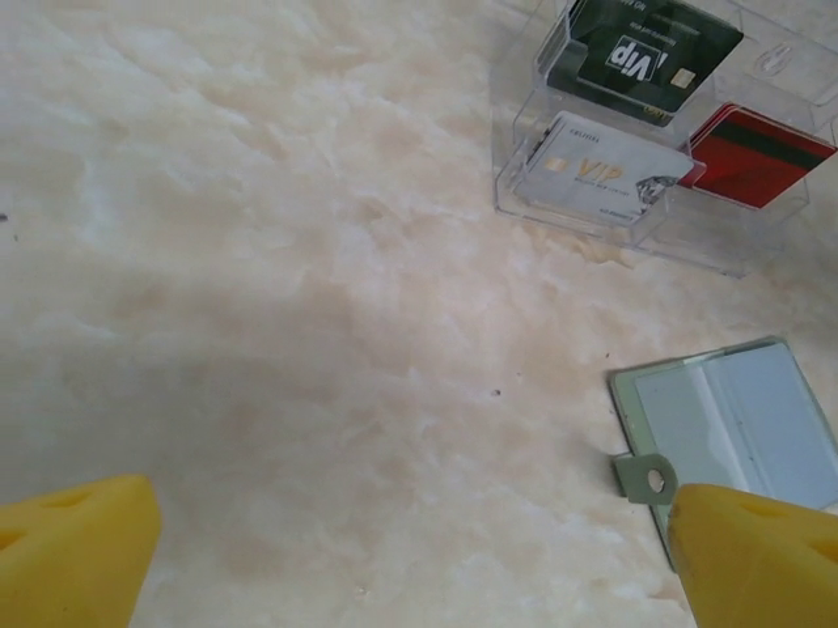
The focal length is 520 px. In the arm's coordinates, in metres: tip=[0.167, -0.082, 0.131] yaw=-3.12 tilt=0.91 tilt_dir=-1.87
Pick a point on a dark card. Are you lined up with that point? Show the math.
Dark card: at (642, 45)
Spot straight below the gripper: (291, 517)
Error right in the picture ≈ 0.136 m
Error up in the picture ≈ 0.221 m
Picture right, in the arm's axes = (cos(yaw), sin(yaw)) = (cos(-3.12), sin(-3.12)) = (-1.000, -0.022)
Picture up, in the arm's axes = (-sin(yaw), cos(yaw)) = (0.022, -1.000)
Move = error right * picture right + error up * picture up = 0.136 * (-1.000, -0.022) + 0.221 * (0.022, -1.000) = (-0.131, -0.224) m
Target = tip + move = (0.167, -0.082) + (-0.131, -0.224) = (0.036, -0.306) m
Length of the move = sqrt((-0.131)^2 + (-0.224)^2) = 0.259 m
Lined up (within 0.02 m)? 0.259 >= 0.02, so no
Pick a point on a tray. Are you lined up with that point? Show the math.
Tray: at (510, 183)
Spot straight below the gripper: (291, 517)
Error right in the picture ≈ 0.100 m
Error up in the picture ≈ 0.175 m
Picture right, in the arm's axes = (cos(yaw), sin(yaw)) = (cos(-3.12), sin(-3.12)) = (-1.000, -0.022)
Picture up, in the arm's axes = (-sin(yaw), cos(yaw)) = (0.022, -1.000)
Move = error right * picture right + error up * picture up = 0.100 * (-1.000, -0.022) + 0.175 * (0.022, -1.000) = (-0.096, -0.177) m
Target = tip + move = (0.167, -0.082) + (-0.096, -0.177) = (0.071, -0.259) m
Length of the move = sqrt((-0.096)^2 + (-0.177)^2) = 0.201 m
Lined up (within 0.02 m)? 0.201 >= 0.02, so no
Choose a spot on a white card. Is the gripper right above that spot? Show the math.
White card: at (596, 162)
Spot straight below the gripper: (291, 517)
Error right in the picture ≈ 0.134 m
Error up in the picture ≈ 0.177 m
Picture right, in the arm's axes = (cos(yaw), sin(yaw)) = (cos(-3.12), sin(-3.12)) = (-1.000, -0.022)
Picture up, in the arm's axes = (-sin(yaw), cos(yaw)) = (0.022, -1.000)
Move = error right * picture right + error up * picture up = 0.134 * (-1.000, -0.022) + 0.177 * (0.022, -1.000) = (-0.130, -0.180) m
Target = tip + move = (0.167, -0.082) + (-0.130, -0.180) = (0.037, -0.262) m
Length of the move = sqrt((-0.130)^2 + (-0.180)^2) = 0.222 m
Lined up (within 0.02 m)? 0.222 >= 0.02, so no
